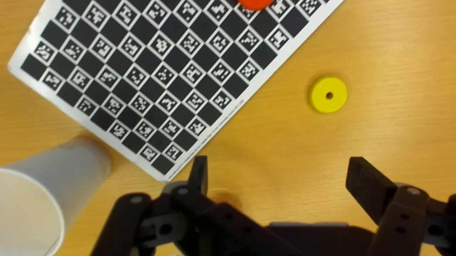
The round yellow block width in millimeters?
37
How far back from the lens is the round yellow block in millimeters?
260
